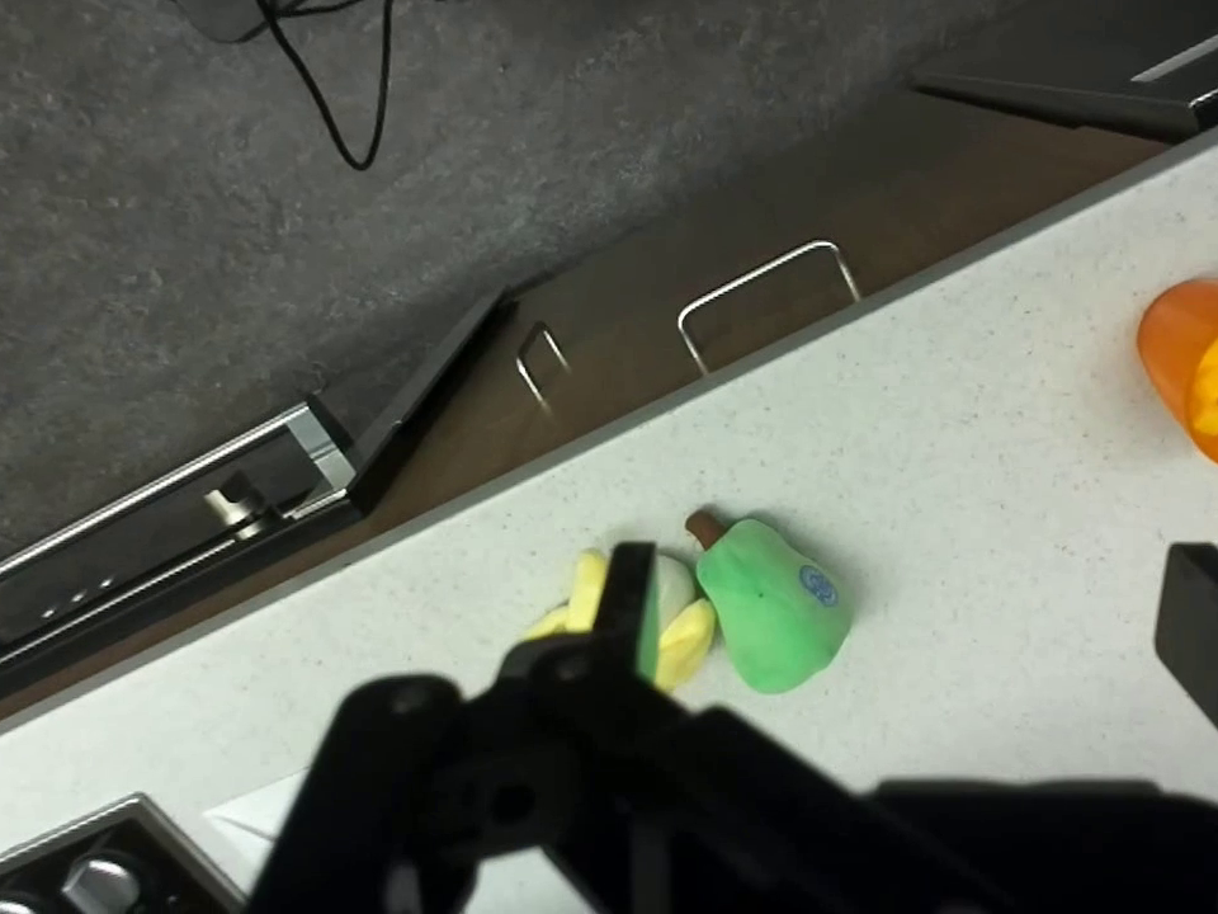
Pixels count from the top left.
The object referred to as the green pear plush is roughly 3.3 inches long.
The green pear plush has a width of 2.2 inches.
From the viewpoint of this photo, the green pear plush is 17.6 inches away.
